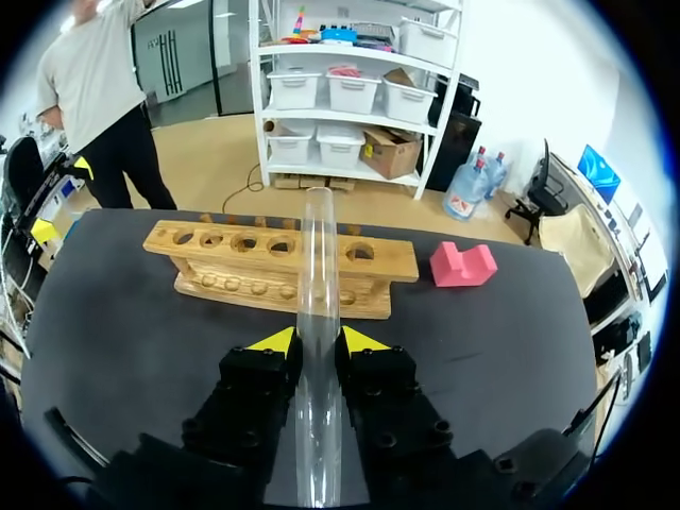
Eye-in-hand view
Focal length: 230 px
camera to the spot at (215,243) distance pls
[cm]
16.7 cm
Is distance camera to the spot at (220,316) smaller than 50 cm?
yes
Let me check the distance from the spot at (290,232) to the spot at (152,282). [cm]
20.8 cm
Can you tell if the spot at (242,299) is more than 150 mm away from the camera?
yes
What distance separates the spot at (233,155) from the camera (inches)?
74.4 in
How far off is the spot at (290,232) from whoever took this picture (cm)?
17.7 cm
